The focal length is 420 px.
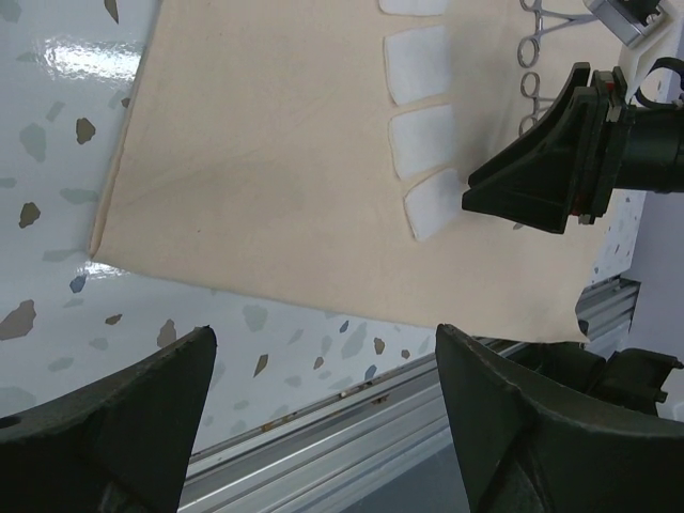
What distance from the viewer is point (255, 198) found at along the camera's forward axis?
0.858 feet

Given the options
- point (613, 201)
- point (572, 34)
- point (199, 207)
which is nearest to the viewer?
point (199, 207)

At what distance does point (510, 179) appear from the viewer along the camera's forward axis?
0.308 meters

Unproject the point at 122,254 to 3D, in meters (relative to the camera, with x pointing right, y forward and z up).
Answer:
(-0.121, 0.222, 0.003)

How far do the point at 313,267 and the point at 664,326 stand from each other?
0.707m

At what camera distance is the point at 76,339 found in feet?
0.733

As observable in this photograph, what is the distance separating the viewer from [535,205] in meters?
0.310

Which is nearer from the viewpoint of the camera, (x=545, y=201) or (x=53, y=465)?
(x=53, y=465)

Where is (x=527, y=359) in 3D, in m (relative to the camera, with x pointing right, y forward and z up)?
(0.231, 0.536, -0.129)

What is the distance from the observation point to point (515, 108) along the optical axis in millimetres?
398

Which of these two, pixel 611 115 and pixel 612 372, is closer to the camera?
pixel 611 115

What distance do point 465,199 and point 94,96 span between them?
0.259 m

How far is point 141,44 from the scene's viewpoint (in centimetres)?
20.8

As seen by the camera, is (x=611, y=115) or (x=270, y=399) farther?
(x=270, y=399)

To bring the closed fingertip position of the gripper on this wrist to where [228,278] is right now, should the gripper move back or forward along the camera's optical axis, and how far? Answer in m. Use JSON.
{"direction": "forward", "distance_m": 0.115}

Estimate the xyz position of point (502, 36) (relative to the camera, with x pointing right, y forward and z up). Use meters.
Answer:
(0.135, 0.362, 0.196)

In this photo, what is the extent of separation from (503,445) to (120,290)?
216 millimetres

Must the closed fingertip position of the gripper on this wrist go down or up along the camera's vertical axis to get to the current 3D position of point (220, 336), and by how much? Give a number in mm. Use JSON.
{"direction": "down", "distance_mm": 26}

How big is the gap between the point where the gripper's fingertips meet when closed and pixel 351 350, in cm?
20.8

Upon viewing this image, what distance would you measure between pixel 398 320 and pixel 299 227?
0.138 m

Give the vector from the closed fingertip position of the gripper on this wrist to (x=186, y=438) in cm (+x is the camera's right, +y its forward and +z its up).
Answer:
(-3.8, -3.0, -2.7)

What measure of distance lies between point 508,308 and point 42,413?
471mm

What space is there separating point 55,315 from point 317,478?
252 mm

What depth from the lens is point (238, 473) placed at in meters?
0.310

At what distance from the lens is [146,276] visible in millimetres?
236

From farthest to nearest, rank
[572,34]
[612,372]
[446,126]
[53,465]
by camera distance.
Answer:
[612,372] → [572,34] → [446,126] → [53,465]

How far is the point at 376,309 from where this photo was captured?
0.352 metres
